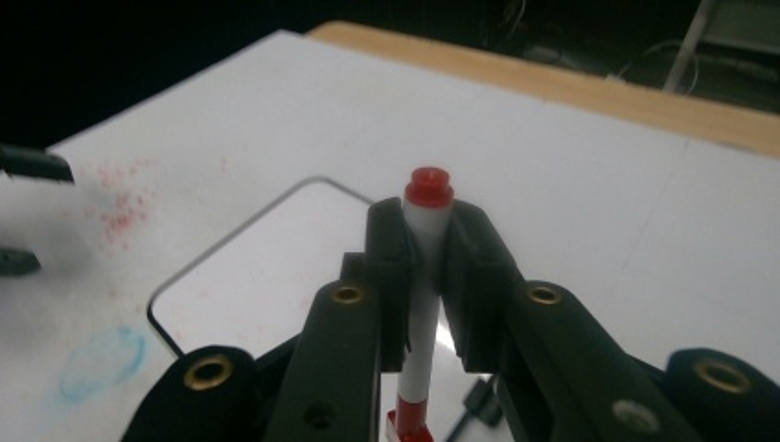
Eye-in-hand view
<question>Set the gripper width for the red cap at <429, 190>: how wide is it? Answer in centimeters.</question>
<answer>1.0 centimetres</answer>
